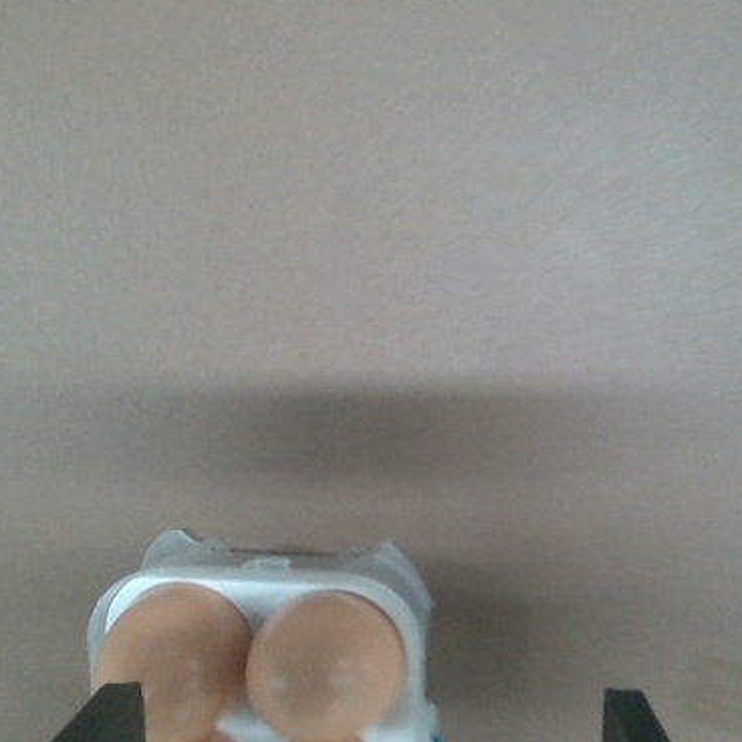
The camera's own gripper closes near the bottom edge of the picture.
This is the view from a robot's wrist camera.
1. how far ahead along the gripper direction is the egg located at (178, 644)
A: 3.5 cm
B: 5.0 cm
B
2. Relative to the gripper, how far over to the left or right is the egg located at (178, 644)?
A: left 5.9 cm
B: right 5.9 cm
A
